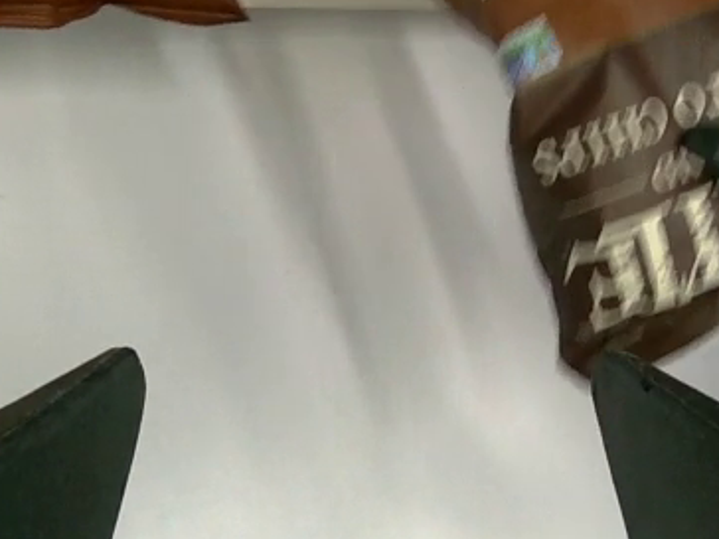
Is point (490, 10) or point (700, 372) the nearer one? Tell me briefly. The nearer one is point (490, 10).
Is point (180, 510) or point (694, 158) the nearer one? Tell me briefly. The nearer one is point (694, 158).
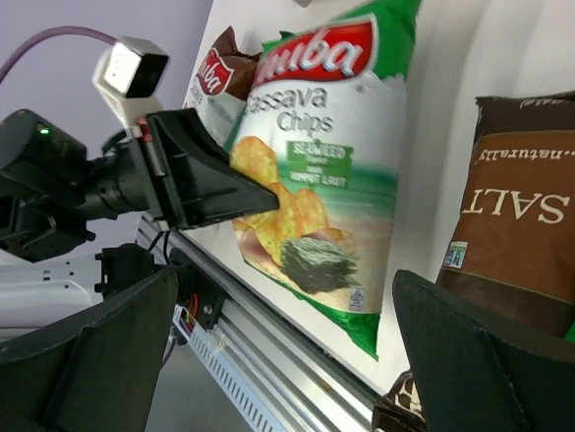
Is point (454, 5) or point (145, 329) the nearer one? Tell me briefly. The nearer one is point (145, 329).
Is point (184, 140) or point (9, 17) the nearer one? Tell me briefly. The nearer one is point (184, 140).
